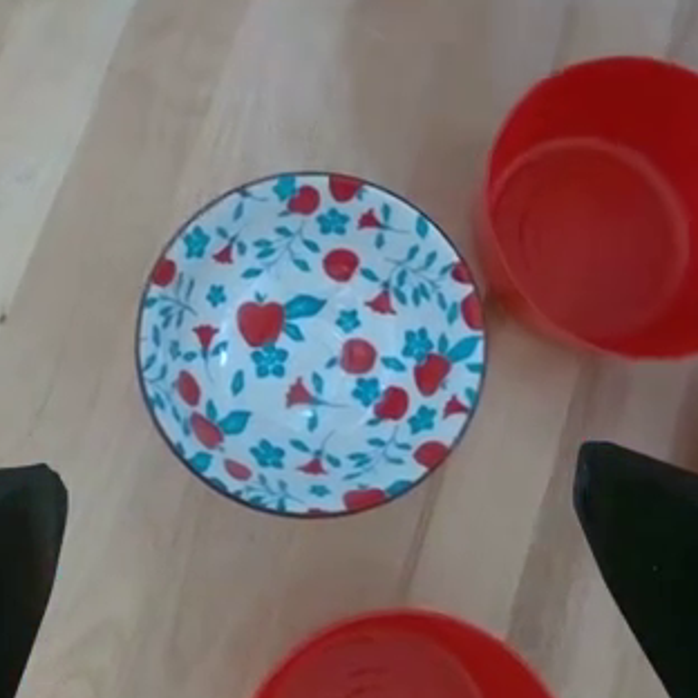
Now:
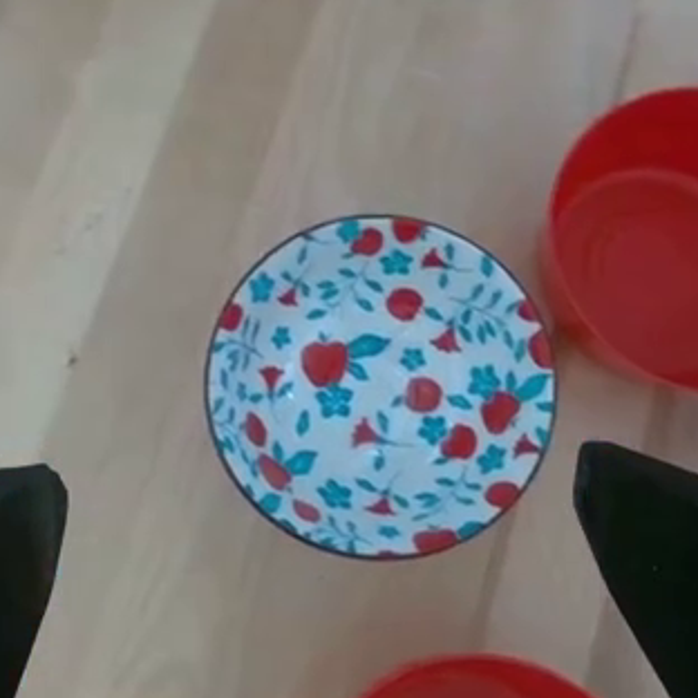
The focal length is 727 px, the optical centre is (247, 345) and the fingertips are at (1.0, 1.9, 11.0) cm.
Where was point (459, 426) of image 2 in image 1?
[392, 388]
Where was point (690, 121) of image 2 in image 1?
[625, 91]
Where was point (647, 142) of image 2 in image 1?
[583, 109]
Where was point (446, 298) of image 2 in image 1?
[382, 259]
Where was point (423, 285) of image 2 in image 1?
[360, 245]
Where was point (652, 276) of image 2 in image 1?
[583, 243]
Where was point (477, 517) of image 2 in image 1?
[406, 476]
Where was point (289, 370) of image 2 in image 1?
[224, 329]
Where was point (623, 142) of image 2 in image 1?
[560, 108]
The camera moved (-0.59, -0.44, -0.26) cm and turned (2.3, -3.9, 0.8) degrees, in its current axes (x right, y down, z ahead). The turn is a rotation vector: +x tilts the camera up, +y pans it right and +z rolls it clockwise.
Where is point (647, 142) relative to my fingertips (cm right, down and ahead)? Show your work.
Same point in image 1: (583, 109)
Lens distortion: small, but the parallax is too slight for a reliable depth
Estimated depth: about 29.6 cm
Right of the camera: about 16.5 cm
Down from the camera: about -8.4 cm
Offset = (right, down, depth) - fingertips = (16.5, -8.4, 29.6) - (1.0, 1.9, 11.0) = (15.5, -10.3, 18.6) cm
Between the fingers? no
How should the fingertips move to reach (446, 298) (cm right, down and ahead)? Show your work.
Same point in image 1: (382, 259)
Lens distortion: small, but the parallax is too slight for a reliable depth
Estimated depth: about 27.7 cm
Right of the camera = (x - centre x) * depth / focal length = (446 - 247) * 27.7 / 727 = 7.6 cm
Down from the camera = (y - centre y) * depth / focal length = (298 - 345) * 27.7 / 727 = -1.8 cm
Offset = (right, down, depth) - fingertips = (7.6, -1.8, 27.7) - (1.0, 1.9, 11.0) = (6.6, -3.7, 16.7) cm
Between the fingers? no
